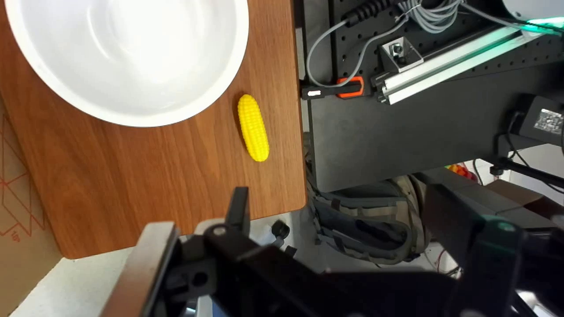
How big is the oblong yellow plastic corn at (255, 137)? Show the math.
Actual size: about 8.9 cm
Edges: (244, 94), (261, 161)
Apparent size = sqrt((261 - 244)^2 + (161 - 94)^2) = 69 px
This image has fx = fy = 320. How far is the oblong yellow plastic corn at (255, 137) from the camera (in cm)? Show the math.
Distance = focal length * actual size / apparent size = 320 * 8.9 / 69 = 41.3 cm
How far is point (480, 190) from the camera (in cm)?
95.1
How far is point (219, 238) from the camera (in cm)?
10.7
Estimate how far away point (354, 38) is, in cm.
46.7
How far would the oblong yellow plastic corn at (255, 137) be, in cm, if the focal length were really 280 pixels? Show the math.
Distance = focal length * actual size / apparent size = 280 * 8.9 / 69 = 36.1 cm
